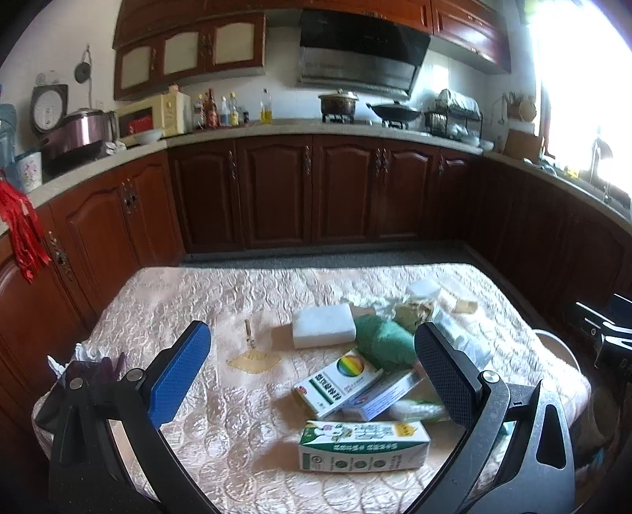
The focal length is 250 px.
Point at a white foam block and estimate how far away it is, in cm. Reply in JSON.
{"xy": [323, 326], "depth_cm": 32.7}
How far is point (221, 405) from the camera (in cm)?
24.1
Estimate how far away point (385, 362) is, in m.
0.27
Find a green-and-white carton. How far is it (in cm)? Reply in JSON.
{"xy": [363, 445], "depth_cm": 16.4}
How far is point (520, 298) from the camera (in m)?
1.09
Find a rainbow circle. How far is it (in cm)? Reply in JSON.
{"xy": [340, 380], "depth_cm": 25.8}
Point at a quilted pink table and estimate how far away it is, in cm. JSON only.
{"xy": [221, 301], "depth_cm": 40.4}
